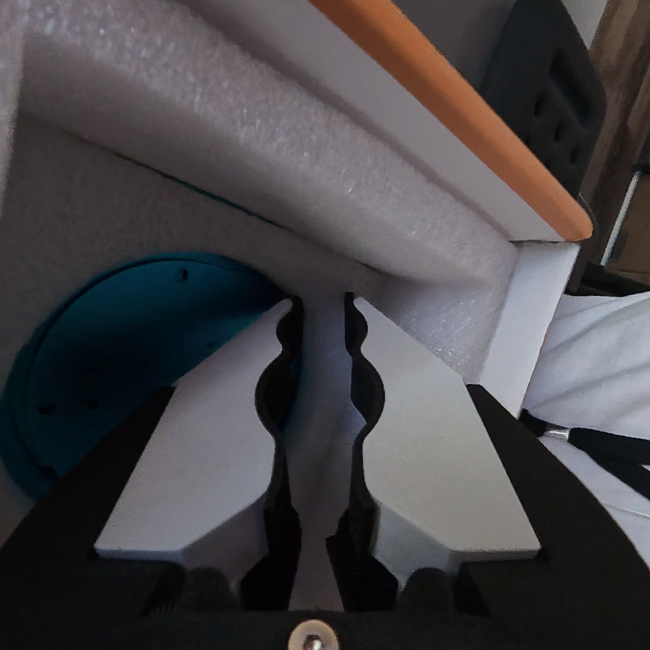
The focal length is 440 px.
(1) i need the depth for point (437, 163)
Round it.
Solution: about 0.10m
(2) Which is nearer to us in this shot, point (4, 202) or the teal disc near (120, 356)?
Solution: point (4, 202)
(3) Is point (86, 398) less than 0.073m out from the lens? Return a boolean.
Solution: false
(4) Am I right that point (158, 110) is closer to the camera than point (73, 226), or not? Return a boolean.
Solution: true
(5) 0.19m — is point (374, 72) closer than that to the camera? Return a boolean.
Solution: true
(6) Tell me how far into the scene point (125, 437) sits, measured from the camera. Round it.
Solution: about 0.08m
